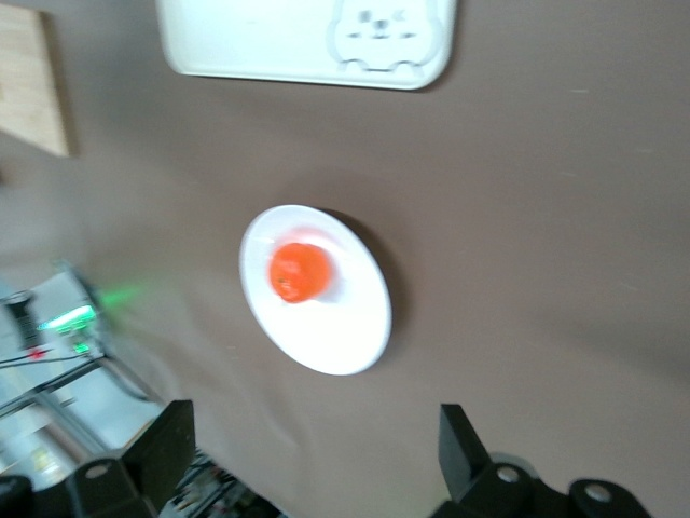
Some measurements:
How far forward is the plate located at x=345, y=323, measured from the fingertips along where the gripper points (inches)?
About 14.2 inches along the axis.
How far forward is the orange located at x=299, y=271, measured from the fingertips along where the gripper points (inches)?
About 12.5 inches along the axis.
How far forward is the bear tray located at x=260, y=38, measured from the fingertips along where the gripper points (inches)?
About 13.0 inches along the axis.
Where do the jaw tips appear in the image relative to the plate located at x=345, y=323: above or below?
The jaw tips appear below the plate located at x=345, y=323 in the image.
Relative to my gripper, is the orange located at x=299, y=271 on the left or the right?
Left, that's it.
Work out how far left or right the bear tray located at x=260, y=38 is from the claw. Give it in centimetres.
It comes to 8.3 centimetres left.
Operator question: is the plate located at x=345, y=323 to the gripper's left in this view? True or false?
False
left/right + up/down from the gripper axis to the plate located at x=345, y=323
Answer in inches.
Go 0.4 inches right and 2.4 inches down.
